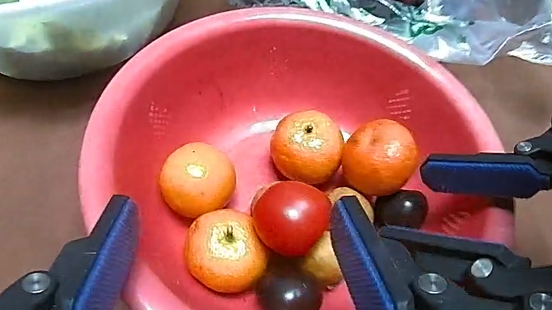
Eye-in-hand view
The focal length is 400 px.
how wide is the red tomato near (x=290, y=212), more than 6 centimetres? Answer: no
